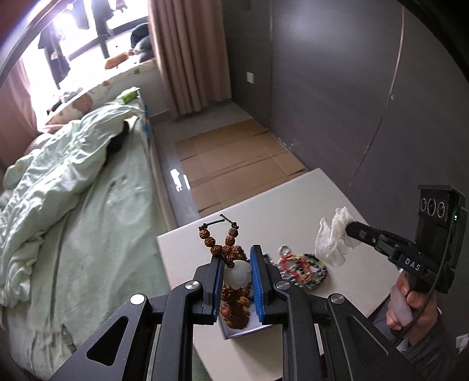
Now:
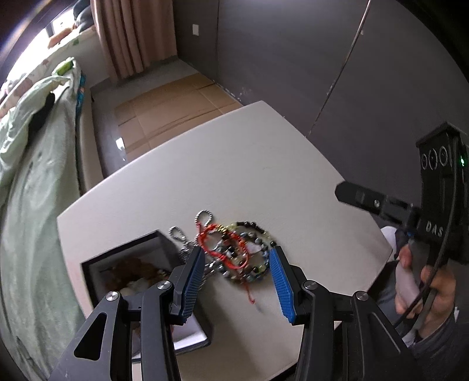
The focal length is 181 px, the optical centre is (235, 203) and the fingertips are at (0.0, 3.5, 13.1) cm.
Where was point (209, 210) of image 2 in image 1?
[287, 245]
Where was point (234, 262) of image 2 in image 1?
[302, 277]
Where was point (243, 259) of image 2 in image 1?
[307, 275]
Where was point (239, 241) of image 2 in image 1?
[306, 265]
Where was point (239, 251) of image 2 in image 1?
[305, 271]
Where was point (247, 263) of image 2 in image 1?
[310, 277]
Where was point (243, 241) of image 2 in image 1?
[308, 265]
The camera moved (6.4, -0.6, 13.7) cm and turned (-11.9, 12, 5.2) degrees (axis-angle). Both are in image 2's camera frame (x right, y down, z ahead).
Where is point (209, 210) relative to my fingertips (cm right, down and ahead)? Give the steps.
Match in image 1: (287, 245)
Lens distortion: too large to triangulate
Depth ≈ 22.0 cm
Right of the camera = (x - centre x) * depth / focal length = (209 - 235) * 22.0 / 181 = -3.2 cm
Down from the camera = (y - centre y) * depth / focal length = (210 - 203) * 22.0 / 181 = 0.9 cm
From the fingertips = (right, down, depth) - fingertips = (-3.2, 0.9, 22.0) - (0.0, 3.5, 13.1) = (-3.2, -2.6, 8.9) cm
Between the fingers? no
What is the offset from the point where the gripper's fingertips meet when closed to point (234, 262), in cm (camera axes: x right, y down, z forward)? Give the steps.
Match in image 1: (302, 277)
Lens distortion: too large to triangulate
Depth ≈ 19.2 cm
Right of the camera ≈ -0.2 cm
Down from the camera ≈ 6.4 cm
From the fingertips = (right, down, depth) - fingertips = (-0.2, 6.4, 19.2) - (0.0, 3.5, 13.1) = (-0.2, 2.9, 6.1) cm
Between the fingers? no
